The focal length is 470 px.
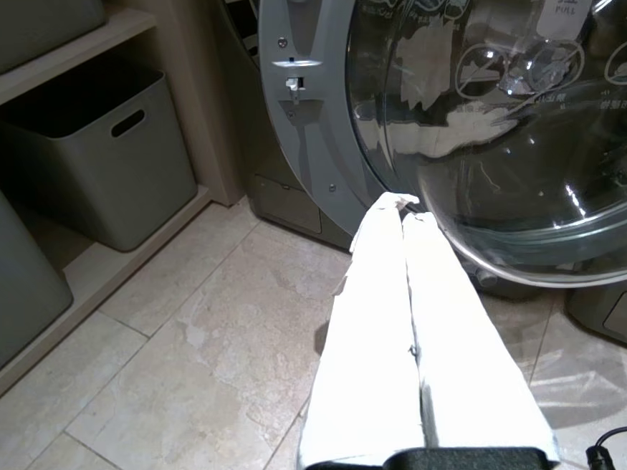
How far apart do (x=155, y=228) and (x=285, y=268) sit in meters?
0.32

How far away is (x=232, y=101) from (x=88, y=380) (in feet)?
1.99

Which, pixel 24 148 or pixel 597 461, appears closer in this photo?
pixel 597 461

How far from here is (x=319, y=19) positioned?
388mm

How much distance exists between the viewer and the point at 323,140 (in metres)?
0.46

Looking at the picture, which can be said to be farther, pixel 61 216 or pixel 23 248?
pixel 61 216

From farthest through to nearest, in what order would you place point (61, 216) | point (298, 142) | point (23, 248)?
point (61, 216)
point (23, 248)
point (298, 142)

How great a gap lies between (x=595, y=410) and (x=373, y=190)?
1.976 feet

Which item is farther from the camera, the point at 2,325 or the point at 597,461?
the point at 2,325

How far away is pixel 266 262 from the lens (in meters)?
1.06

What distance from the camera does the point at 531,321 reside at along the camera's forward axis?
0.88 m

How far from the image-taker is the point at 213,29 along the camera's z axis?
88.4 cm

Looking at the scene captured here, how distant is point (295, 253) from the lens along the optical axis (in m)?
1.08

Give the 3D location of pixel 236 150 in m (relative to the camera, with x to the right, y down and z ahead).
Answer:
(-0.181, -0.201, 1.123)

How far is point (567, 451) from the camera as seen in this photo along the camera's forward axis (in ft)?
2.33

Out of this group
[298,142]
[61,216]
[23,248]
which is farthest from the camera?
[61,216]

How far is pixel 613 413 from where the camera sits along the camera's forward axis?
0.74 metres

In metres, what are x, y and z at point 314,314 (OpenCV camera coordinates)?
(0.002, 0.162, 0.955)

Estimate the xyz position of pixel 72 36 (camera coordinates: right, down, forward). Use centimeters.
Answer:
(-40.7, -33.8, 83.4)

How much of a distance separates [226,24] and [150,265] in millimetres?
549

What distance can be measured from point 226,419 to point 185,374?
0.430 ft

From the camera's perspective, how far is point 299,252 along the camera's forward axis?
1.08 meters

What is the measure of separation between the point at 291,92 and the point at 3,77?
1.993ft
